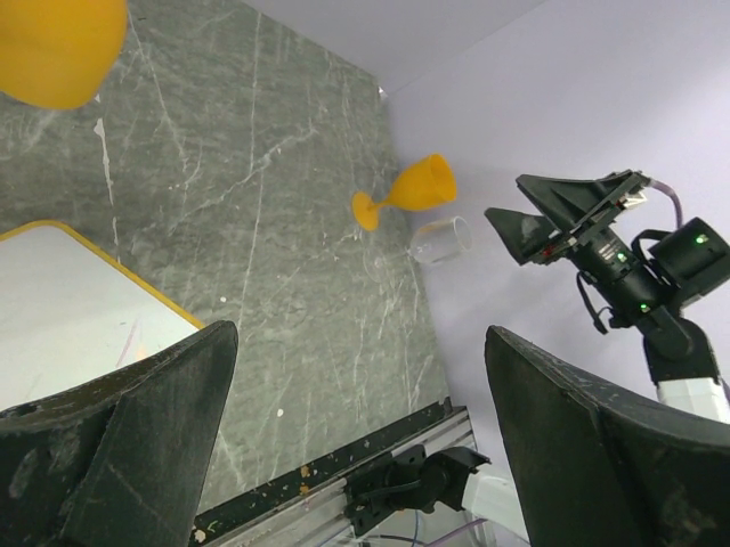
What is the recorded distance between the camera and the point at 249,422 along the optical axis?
525 mm

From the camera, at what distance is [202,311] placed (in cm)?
51.3

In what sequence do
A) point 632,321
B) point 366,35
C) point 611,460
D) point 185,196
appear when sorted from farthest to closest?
point 366,35 → point 185,196 → point 632,321 → point 611,460

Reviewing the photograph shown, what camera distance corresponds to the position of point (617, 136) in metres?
0.74

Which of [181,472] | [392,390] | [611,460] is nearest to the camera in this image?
[611,460]

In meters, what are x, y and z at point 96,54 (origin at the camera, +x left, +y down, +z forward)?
(0.171, -0.142, 0.282)

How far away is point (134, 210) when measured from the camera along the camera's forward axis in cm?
48.1

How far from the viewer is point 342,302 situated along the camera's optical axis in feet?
2.32

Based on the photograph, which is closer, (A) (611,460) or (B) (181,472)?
(A) (611,460)

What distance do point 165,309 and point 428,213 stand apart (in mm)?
685

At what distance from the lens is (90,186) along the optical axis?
0.45m

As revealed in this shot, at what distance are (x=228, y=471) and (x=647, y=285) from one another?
1.648 ft

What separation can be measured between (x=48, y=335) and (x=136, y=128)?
0.28 meters

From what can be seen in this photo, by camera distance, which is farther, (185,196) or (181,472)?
(185,196)

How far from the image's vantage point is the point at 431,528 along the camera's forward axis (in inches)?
28.73

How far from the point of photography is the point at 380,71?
953 mm

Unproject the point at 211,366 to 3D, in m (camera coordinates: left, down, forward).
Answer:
(0.045, 0.027, 0.132)

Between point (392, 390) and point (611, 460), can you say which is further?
point (392, 390)

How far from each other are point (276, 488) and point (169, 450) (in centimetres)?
49.9

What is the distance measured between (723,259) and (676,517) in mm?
502

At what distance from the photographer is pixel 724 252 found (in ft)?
1.46

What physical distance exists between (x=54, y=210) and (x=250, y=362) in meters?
0.26

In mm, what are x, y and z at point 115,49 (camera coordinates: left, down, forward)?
(168, -153, 298)
